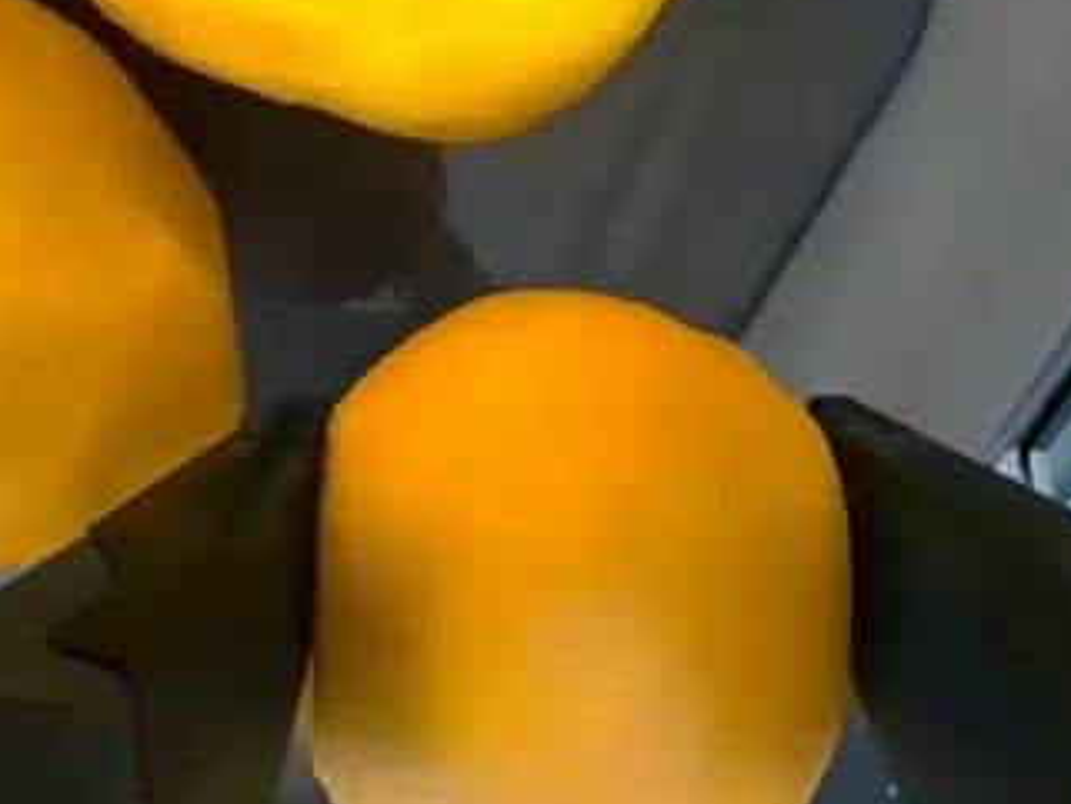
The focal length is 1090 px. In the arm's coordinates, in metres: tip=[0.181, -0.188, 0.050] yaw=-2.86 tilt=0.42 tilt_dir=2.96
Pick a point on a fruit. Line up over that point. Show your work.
Fruit: at (582, 688)
Where the gripper would land: (580, 454)
Gap right in the picture ≈ -0.014 m
Gap up in the picture ≈ 0.004 m
Picture right, in the arm's axes = (cos(yaw), sin(yaw)) = (cos(-2.86), sin(-2.86)) = (-0.961, -0.278)
Picture up, in the arm's axes = (-sin(yaw), cos(yaw)) = (0.278, -0.961)
Move = gap right × picture right + gap up × picture up = -0.014 × (-0.961, -0.278) + 0.004 × (0.278, -0.961) = (0.015, 0.000) m
New position = tip + move = (0.181, -0.188) + (0.015, 0.000) = (0.196, -0.188) m
Distance to move = √(0.015² + 0.000²) = 0.015 m
Lined up to begin with (within 0.02 m)? 0.015 < 0.02, so yes
